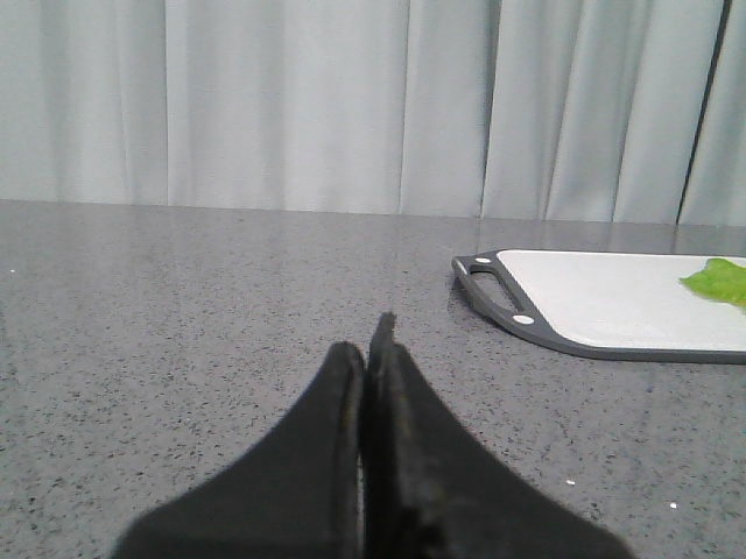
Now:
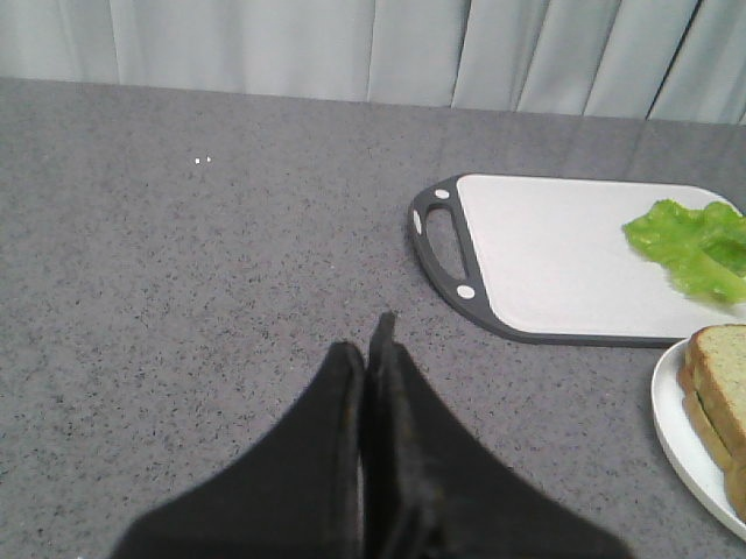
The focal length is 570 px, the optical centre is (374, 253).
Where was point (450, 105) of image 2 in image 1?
[480, 215]
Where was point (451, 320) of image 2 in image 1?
[512, 343]
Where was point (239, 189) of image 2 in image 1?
[278, 260]
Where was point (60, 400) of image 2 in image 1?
[76, 394]
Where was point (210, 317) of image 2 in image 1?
[247, 338]
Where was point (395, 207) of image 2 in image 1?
[437, 272]
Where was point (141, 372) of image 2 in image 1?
[170, 375]
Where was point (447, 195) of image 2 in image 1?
[488, 261]
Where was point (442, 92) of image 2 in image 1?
[471, 203]
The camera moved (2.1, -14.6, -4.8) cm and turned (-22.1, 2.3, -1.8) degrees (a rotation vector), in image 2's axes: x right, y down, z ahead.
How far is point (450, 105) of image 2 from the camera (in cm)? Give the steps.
Match in image 1: (480, 215)
Lens distortion: small
Without the rotation = (480, 215) rotated by (22.1, -2.3, 1.8) degrees = (471, -19)
Disparity in y = -19 − 105 = -124 px
Pixels from centre = -19 − 253 = -272 px
Depth = (focal length × move down − pixels from centre × move ahead) ÷ disparity = (570 × (-14.6) − (-272) × (-4.8)) ÷ (-124) = (-8322 − 1305.6) ÷ (-124) = -9627.6 ÷ (-124) = 77.6 cm
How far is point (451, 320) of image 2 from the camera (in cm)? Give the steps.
Match in image 1: (512, 343)
Lens distortion: small
Without the rotation = (512, 343) rotated by (22.1, -2.3, 1.8) degrees = (490, 124)
Disparity in y = 124 − 320 = -196 px
Pixels from centre = 124 − 253 = -129 px
Depth = (focal length × move down − pixels from centre × move ahead) ÷ disparity = (570 × (-14.6) − (-129) × (-4.8)) ÷ (-196) = (-8322 − 619.2) ÷ (-196) = -8941.2 ÷ (-196) = 45.6 cm
